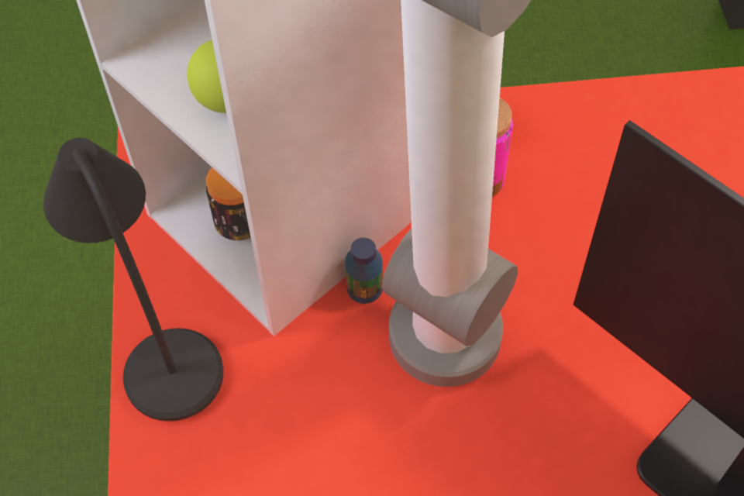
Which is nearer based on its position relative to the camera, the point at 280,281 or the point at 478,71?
the point at 478,71

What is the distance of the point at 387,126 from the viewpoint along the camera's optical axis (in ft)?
4.02

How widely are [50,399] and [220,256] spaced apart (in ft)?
2.98

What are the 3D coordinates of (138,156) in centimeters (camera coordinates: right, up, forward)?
(-28.3, 11.0, 134.6)

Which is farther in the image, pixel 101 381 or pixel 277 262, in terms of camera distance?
pixel 101 381

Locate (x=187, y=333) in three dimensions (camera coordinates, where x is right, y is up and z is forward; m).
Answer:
(-0.223, -0.103, 1.337)

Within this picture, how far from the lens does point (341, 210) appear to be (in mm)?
1272

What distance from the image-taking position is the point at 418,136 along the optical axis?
0.95 metres

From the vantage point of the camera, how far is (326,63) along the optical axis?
3.455 feet

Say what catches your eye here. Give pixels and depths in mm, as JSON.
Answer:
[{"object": "bottle", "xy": [363, 271], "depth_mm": 1318}]

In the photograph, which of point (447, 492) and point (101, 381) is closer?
point (447, 492)

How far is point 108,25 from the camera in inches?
45.95

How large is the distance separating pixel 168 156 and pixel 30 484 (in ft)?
3.12

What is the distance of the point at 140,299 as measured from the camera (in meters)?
1.18

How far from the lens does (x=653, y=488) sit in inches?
48.68

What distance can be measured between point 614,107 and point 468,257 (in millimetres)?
528

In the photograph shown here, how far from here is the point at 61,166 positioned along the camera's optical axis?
1133 millimetres

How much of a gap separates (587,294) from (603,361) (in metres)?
0.13
